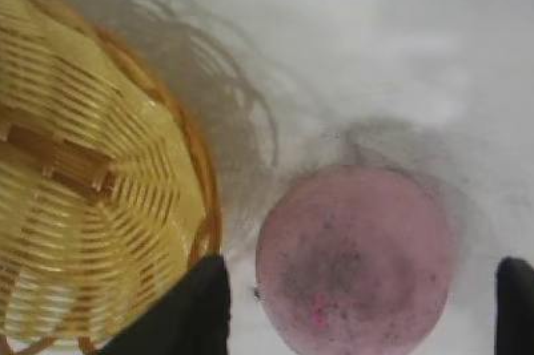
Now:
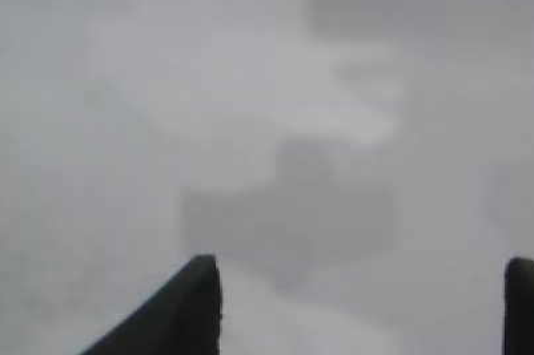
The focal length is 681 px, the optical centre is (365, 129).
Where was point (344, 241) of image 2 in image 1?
out of view
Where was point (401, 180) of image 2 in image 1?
out of view
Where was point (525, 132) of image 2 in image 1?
out of view
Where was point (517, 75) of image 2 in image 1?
out of view
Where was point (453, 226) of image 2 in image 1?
out of view
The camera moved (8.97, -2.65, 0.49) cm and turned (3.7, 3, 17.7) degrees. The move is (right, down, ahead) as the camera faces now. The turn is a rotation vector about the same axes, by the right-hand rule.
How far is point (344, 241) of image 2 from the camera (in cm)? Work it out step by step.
Match in image 1: out of view, so can't triangulate
Estimated depth ≈ 21.8 cm
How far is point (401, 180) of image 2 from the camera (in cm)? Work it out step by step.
Match in image 1: out of view, so can't triangulate
Estimated depth ≈ 21.5 cm
